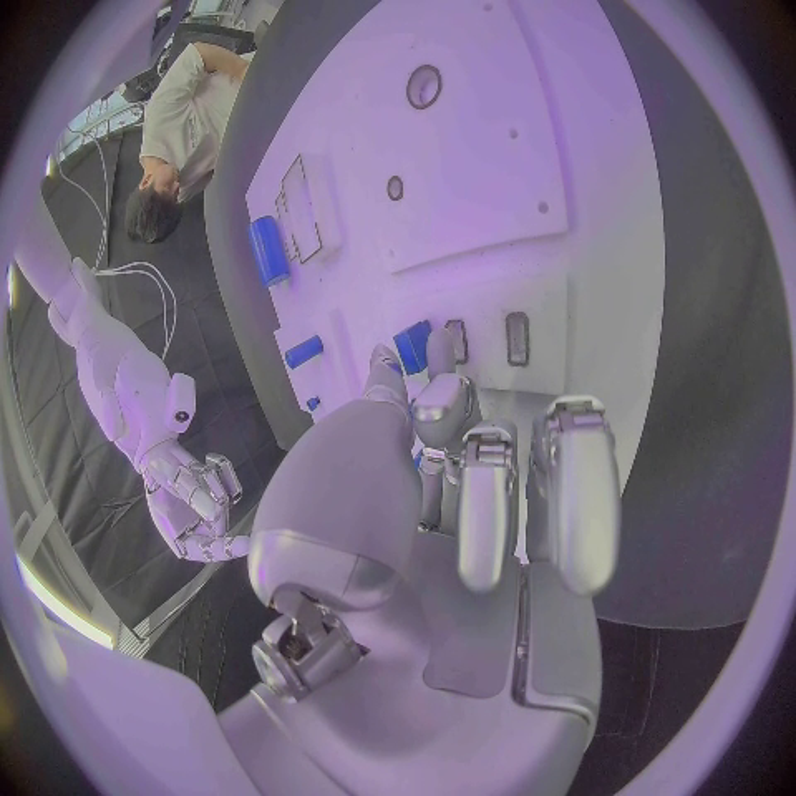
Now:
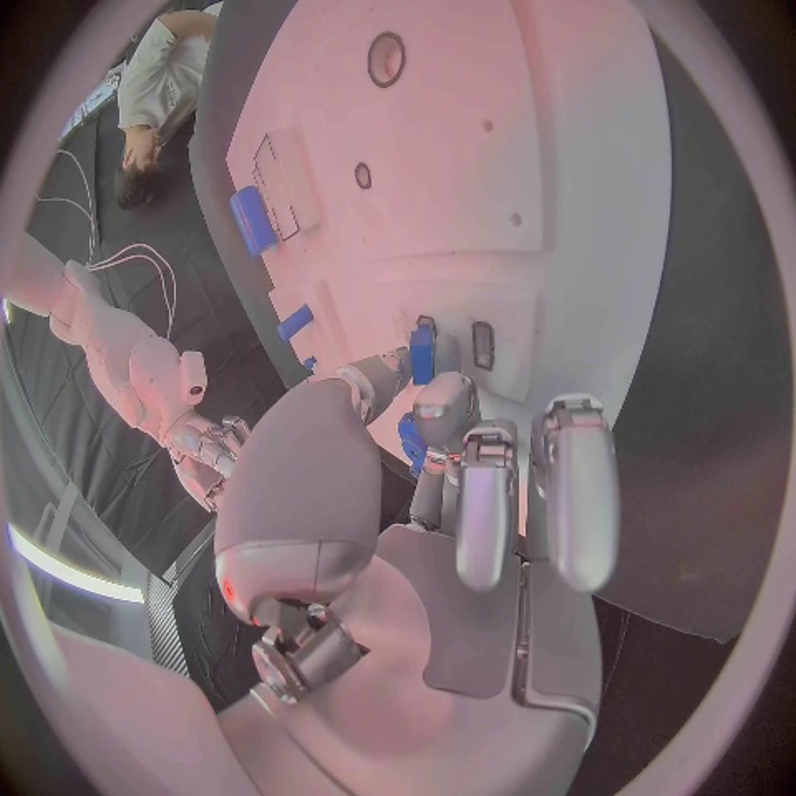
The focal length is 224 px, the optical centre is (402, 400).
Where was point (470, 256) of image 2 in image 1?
[499, 253]
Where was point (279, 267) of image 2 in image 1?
[288, 303]
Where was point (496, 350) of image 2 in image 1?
[531, 342]
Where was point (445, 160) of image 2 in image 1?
[476, 164]
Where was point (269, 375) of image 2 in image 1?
[262, 437]
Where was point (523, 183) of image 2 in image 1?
[546, 175]
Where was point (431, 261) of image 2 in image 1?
[460, 264]
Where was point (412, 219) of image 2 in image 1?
[443, 222]
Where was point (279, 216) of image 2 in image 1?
[299, 240]
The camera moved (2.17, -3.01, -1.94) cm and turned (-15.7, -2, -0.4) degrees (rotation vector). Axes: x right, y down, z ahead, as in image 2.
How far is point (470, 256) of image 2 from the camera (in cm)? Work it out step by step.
In image 1: (499, 253)
Lens distortion: too large to triangulate
Depth by eye ≈ 10.0 cm
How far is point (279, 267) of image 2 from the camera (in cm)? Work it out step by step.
In image 1: (288, 303)
Lens distortion: too large to triangulate
Depth by eye ≈ 24.8 cm
